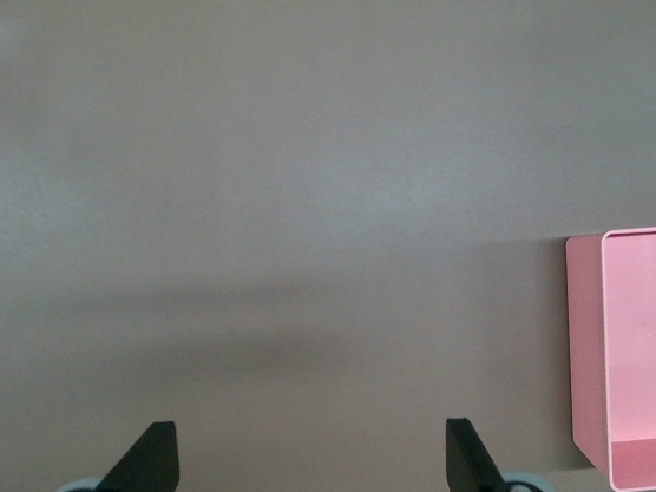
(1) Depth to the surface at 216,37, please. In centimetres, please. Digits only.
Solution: 61.1
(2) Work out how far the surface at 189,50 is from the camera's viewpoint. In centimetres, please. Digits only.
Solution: 61.2
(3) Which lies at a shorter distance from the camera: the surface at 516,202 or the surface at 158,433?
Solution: surface at 158,433
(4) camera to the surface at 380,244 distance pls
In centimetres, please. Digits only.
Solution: 62.1
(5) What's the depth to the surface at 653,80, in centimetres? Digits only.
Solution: 61.0
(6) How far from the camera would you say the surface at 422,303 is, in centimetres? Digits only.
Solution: 62.4
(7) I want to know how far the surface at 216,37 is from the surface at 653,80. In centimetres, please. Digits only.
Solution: 59.3
